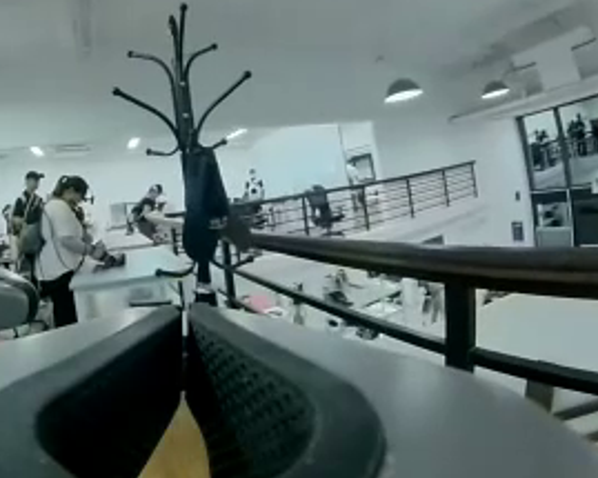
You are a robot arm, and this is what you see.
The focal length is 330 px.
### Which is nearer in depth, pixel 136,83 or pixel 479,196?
pixel 136,83

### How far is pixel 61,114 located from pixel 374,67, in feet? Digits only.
15.7

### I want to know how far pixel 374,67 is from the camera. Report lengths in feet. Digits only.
16.7

